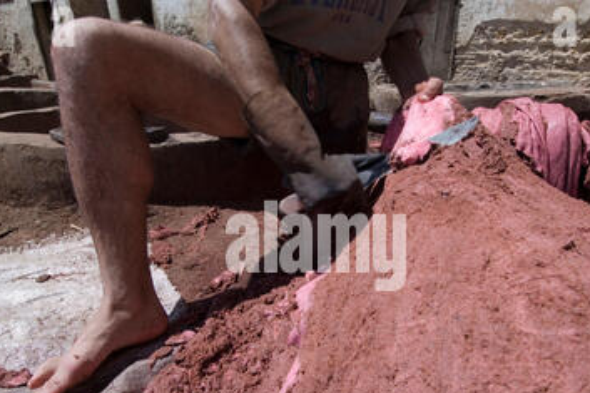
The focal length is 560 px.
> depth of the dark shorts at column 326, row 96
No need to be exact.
101 cm
